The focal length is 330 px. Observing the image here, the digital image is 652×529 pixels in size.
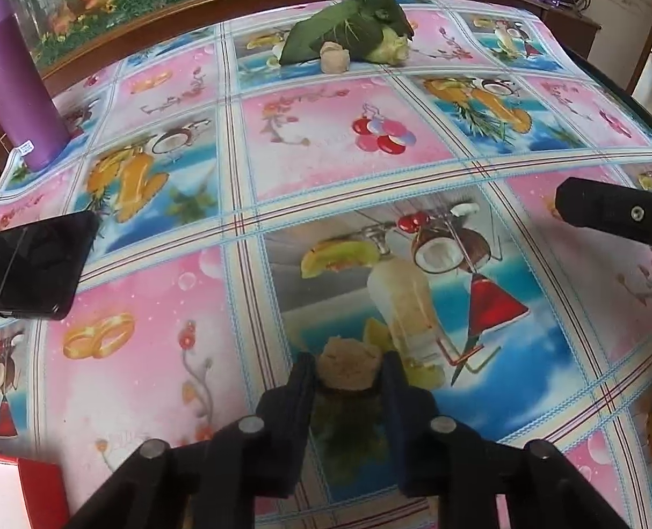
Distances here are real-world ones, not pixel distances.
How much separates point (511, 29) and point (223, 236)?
1.548ft

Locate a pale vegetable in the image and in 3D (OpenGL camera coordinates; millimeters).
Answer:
(350, 34), at (20, 217, -254)

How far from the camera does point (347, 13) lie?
25.1 cm

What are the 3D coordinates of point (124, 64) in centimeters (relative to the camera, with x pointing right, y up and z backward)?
(-26.9, 26.6, -31.6)

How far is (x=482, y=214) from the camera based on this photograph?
0.166m

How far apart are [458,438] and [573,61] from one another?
0.553 meters

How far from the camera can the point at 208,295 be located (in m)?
0.149

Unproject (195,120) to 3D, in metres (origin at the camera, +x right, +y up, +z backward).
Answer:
(-0.107, 0.117, -0.237)

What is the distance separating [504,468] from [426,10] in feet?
1.545

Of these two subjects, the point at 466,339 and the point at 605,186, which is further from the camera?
the point at 466,339

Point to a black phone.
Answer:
(28, 272)

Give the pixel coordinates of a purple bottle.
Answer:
[9,79]

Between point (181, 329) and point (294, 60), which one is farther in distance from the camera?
point (294, 60)

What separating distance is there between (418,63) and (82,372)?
368 millimetres

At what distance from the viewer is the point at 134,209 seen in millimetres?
187

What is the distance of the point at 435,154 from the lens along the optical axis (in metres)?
0.194

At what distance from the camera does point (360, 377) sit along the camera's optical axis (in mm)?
113

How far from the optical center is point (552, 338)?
125 millimetres

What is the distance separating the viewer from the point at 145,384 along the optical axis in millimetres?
127

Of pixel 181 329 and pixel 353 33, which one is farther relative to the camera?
pixel 353 33

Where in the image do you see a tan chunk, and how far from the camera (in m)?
[335,58], 0.254 m
